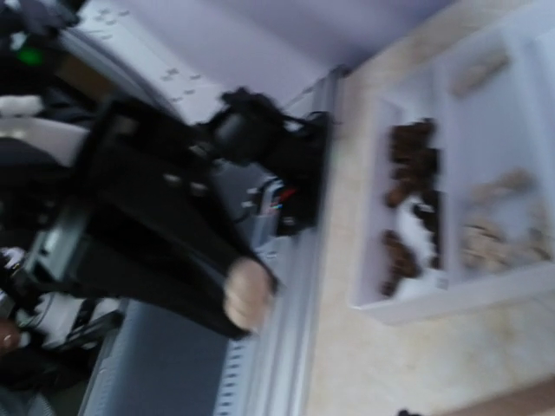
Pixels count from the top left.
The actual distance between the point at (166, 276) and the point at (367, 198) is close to 0.26 meters.
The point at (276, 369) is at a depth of 0.42 meters.
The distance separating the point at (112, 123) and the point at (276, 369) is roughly 0.32 meters.
